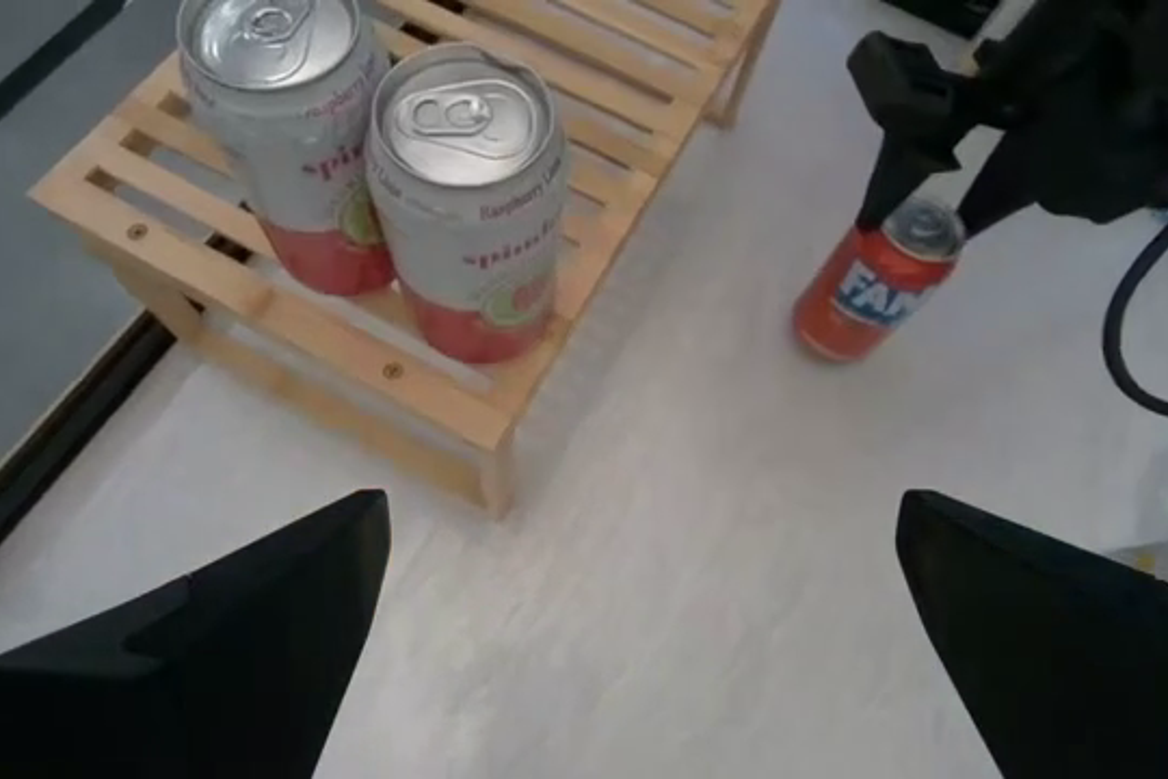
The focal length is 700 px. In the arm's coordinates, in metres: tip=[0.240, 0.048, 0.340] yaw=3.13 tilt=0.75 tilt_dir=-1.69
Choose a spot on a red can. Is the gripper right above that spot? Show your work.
Red can: at (892, 262)
Where the gripper would land: (537, 648)
Offset right in the picture ≈ 0.196 m
Offset up in the picture ≈ 0.204 m
Picture right, in the arm's axes = (cos(yaw), sin(yaw)) = (cos(3.13), sin(3.13)) = (-1.000, 0.012)
Picture up, in the arm's axes = (-sin(yaw), cos(yaw)) = (-0.012, -1.000)
Move = offset right * picture right + offset up * picture up = 0.196 * (-1.000, 0.012) + 0.204 * (-0.012, -1.000) = (-0.198, -0.202) m
Goal = tip + move = (0.240, 0.048) + (-0.198, -0.202) = (0.042, -0.154) m
Length of the move = sqrt((-0.198)^2 + (-0.202)^2) = 0.283 m
Lined up (within 0.02 m)? 0.283 >= 0.02, so no
